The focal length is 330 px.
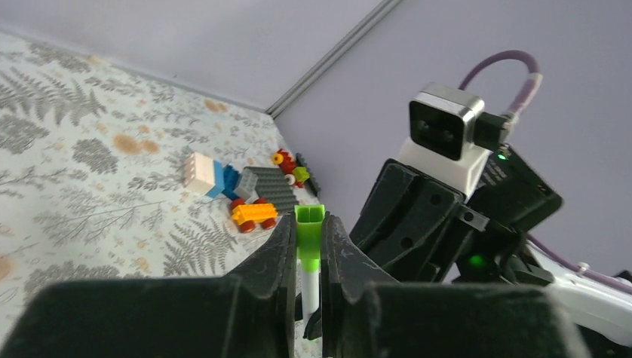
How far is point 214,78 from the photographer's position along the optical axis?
79.0 cm

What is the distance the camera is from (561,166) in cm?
68.9

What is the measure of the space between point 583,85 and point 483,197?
62.9 cm

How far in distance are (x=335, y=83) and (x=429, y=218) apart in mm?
812

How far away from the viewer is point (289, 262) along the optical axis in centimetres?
9.1

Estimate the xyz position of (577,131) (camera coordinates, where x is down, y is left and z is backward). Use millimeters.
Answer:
(-101, -555, -679)

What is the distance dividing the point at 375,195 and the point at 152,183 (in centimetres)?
41.1

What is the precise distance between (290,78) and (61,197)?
69.4 cm

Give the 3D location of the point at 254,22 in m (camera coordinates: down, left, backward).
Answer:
(-0.340, 0.133, -0.704)

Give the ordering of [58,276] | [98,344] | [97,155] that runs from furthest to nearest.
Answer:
[97,155] > [58,276] > [98,344]

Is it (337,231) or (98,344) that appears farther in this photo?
(337,231)

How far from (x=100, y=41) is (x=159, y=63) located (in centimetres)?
11.8

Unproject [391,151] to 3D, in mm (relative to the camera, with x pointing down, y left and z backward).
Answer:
(-75, -204, -874)

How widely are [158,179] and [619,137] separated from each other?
2.883 feet

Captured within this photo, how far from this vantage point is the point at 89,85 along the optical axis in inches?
20.61

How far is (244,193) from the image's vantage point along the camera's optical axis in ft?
2.024

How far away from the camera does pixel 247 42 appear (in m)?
0.746

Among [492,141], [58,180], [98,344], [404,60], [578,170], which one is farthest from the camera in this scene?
[404,60]

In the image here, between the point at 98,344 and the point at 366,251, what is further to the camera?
the point at 366,251

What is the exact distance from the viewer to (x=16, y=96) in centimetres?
42.1

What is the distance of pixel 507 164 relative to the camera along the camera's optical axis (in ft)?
0.837

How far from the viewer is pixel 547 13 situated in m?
0.706

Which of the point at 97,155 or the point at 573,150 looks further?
the point at 573,150
